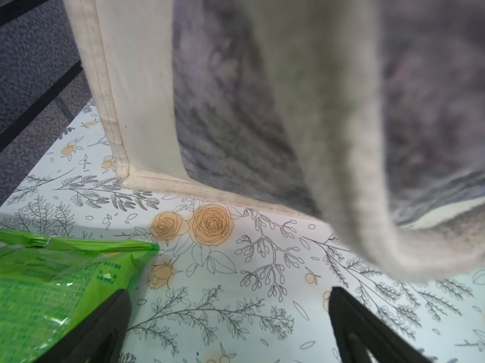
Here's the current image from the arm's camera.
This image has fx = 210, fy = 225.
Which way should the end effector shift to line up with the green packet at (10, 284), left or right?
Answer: Left, that's it.
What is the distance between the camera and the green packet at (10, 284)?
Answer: Its depth is about 10.8 cm.
